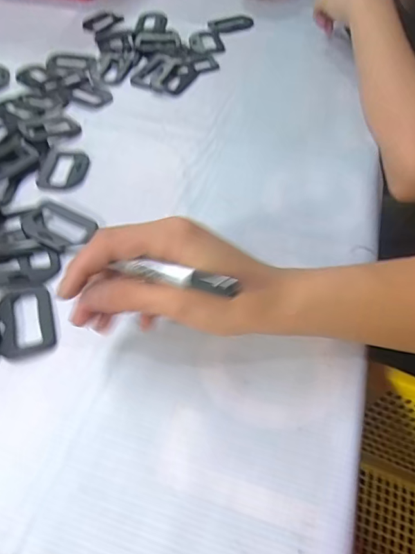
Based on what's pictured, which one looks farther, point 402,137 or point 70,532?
point 402,137

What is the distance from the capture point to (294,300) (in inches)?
9.74

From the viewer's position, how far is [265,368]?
0.949 ft

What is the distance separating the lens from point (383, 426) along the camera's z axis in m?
0.36

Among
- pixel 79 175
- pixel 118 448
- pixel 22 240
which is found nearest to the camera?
pixel 118 448

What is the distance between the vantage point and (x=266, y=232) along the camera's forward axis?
0.38m

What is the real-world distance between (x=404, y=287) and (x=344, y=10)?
39.8 centimetres

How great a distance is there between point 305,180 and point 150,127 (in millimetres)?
183

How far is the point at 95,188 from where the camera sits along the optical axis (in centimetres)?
41.5

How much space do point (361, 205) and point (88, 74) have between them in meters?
0.38

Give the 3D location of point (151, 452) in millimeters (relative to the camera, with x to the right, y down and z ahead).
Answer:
(-33, 102, 251)

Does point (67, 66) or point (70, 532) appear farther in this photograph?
point (67, 66)

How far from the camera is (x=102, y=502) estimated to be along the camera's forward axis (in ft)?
0.76

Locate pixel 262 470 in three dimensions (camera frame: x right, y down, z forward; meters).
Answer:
(0.031, 0.110, 0.245)

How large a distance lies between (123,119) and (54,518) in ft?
1.33

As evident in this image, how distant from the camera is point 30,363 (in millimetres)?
289

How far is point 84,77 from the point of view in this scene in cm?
55.9

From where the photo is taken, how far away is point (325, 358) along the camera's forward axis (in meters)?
0.29

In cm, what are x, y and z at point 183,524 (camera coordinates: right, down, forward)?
(-1.3, 13.1, 22.5)

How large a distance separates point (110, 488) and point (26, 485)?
0.05 m

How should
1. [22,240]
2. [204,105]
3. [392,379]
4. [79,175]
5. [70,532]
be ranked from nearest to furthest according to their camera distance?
[70,532], [392,379], [22,240], [79,175], [204,105]

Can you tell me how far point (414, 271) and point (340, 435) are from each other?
0.338ft

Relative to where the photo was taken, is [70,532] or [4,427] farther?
[4,427]
